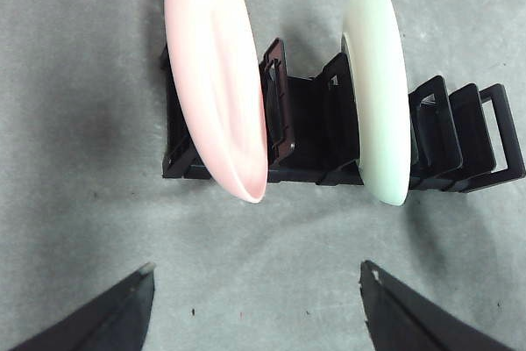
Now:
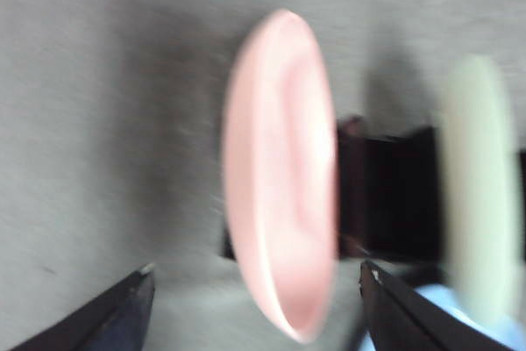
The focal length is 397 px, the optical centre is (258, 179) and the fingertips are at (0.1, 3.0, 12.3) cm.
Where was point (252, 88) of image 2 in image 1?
out of view
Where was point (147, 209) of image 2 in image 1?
[88, 131]
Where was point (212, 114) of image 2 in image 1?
[145, 51]
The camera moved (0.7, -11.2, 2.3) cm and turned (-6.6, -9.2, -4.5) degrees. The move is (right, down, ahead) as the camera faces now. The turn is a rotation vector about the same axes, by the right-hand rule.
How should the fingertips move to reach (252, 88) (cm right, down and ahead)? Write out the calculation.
In image 1: out of view, so can't triangulate
Depth ≈ 19.2 cm
Right of the camera = (x - centre x) · depth / focal length = (252 - 258) · 19.2 / 397 = -0.3 cm
Down from the camera = (y - centre y) · depth / focal length = (88 - 179) · 19.2 / 397 = -4.4 cm
Offset = (right, down, depth) - fingertips = (-0.3, -4.4, 19.2) - (0.1, 3.0, 12.3) = (-0.4, -7.4, 6.9) cm
Is that point where the fingertips would close? no
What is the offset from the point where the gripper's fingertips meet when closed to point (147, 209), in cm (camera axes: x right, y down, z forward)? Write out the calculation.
In image 1: (88, 131)
Lens distortion: small
With the camera's turn undone = (88, 131) rotated by (6.6, 9.2, 4.5) degrees = (162, 77)
Parallax in y = 77 - 209 = -132 px
Pixels from centre = 77 - 179 = -102 px
Depth = (focal length · move down - pixels from centre · move ahead) / parallax = (397 · (-11.2) - (-102) · 2.3) / (-132) = (-4446.4 - (-234.6)) / (-132) = -4211.8 / (-132) = 31.9 cm
Right of the camera = (x - centre x) · depth / focal length = (147 - 258) · 31.9 / 397 = -8.9 cm
Down from the camera = (y - centre y) · depth / focal length = (209 - 179) · 31.9 / 397 = 2.4 cm
Offset = (right, down, depth) - fingertips = (-8.9, 2.4, 31.9) - (0.1, 3.0, 12.3) = (-9.0, -0.6, 19.6) cm
Is that point where the fingertips would close? no
